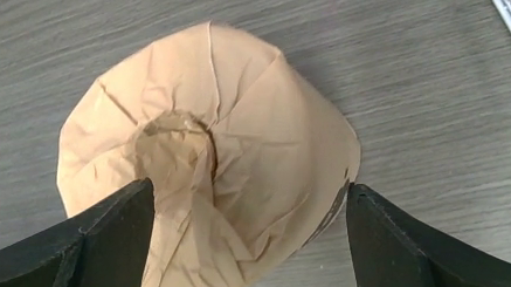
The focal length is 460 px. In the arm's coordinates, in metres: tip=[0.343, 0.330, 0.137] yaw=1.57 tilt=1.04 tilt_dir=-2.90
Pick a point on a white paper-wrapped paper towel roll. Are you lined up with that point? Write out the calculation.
White paper-wrapped paper towel roll: pixel (249, 159)
Going straight down, the gripper lands at: (254, 197)
Error right in the picture ≈ -0.002 m
Error up in the picture ≈ 0.013 m
Picture right, in the arm's axes = (cos(yaw), sin(yaw)) = (cos(1.57), sin(1.57)) = (0.001, 1.000)
Picture up, in the arm's axes = (-sin(yaw), cos(yaw)) = (-1.000, 0.001)
Move = error right × picture right + error up × picture up = -0.002 × (0.001, 1.000) + 0.013 × (-1.000, 0.001) = (-0.013, -0.002) m
Target = tip + move = (0.343, 0.330) + (-0.013, -0.002) = (0.330, 0.328) m
Length of the move = √((-0.013)² + (-0.002)²) = 0.013 m
Lined up (within 0.02 m)? 0.013 < 0.02, so yes
